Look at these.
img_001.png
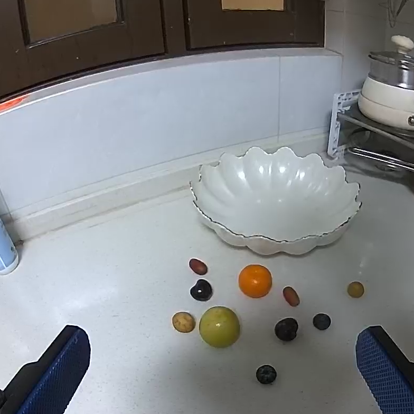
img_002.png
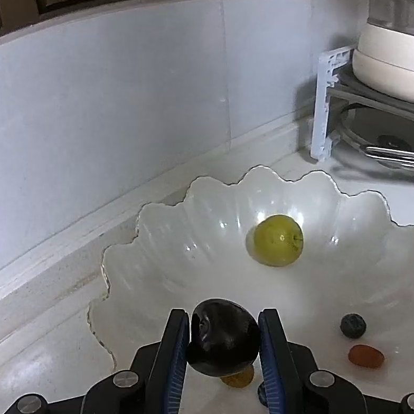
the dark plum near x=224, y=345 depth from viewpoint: 4 in
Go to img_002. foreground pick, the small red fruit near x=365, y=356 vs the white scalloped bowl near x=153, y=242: The small red fruit
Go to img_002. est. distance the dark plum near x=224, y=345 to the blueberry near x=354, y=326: 7 in
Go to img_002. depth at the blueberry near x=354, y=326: 10 in
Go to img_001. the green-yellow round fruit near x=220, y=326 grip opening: 2 in
